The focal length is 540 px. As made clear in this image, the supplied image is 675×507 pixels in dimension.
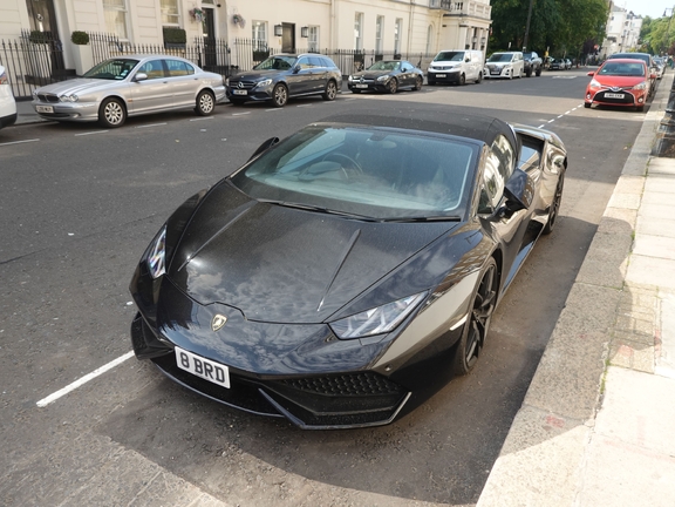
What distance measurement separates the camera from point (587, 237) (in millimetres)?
5874

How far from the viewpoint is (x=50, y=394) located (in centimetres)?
285

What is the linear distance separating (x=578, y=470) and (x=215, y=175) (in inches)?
247

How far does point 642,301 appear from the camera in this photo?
4132 mm

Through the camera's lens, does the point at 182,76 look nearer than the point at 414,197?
No

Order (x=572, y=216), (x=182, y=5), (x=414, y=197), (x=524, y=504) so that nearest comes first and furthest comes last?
(x=524, y=504) < (x=414, y=197) < (x=572, y=216) < (x=182, y=5)

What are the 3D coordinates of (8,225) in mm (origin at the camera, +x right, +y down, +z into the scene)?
(-3233, -271, 5349)

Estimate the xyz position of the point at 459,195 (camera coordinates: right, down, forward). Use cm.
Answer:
(74, -35, 324)

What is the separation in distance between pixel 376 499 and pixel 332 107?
1545 centimetres

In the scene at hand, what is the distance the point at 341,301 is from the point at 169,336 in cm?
82

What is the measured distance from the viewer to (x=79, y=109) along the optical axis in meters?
10.9

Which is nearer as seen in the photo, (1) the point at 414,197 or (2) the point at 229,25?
(1) the point at 414,197

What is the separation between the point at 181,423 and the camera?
2677mm

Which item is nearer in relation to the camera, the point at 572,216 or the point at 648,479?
the point at 648,479

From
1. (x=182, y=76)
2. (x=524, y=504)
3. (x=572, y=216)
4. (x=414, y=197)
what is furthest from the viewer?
(x=182, y=76)

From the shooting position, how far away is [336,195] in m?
3.33

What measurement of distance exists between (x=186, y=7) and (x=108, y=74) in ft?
32.9

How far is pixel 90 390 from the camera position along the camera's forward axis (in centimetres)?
290

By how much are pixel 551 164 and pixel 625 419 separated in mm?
3306

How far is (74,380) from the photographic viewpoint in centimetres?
297

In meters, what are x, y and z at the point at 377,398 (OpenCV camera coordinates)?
(0.18, 0.65, 2.42)

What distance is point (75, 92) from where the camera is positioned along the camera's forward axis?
11040 mm

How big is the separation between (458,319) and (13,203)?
5.47 metres
